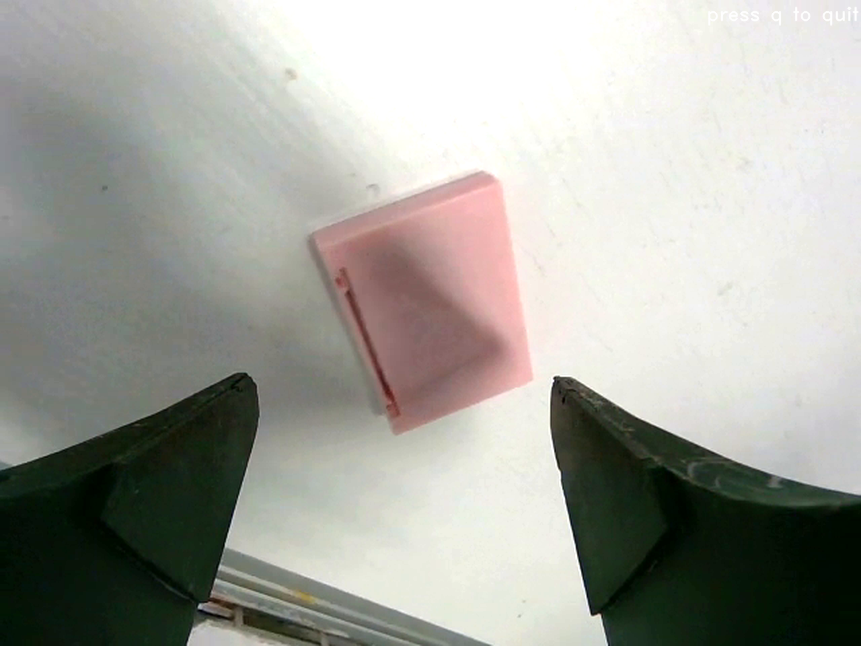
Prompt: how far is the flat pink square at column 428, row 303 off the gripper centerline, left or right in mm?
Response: 8 to the right

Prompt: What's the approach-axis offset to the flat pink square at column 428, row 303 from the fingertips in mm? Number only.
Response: 21

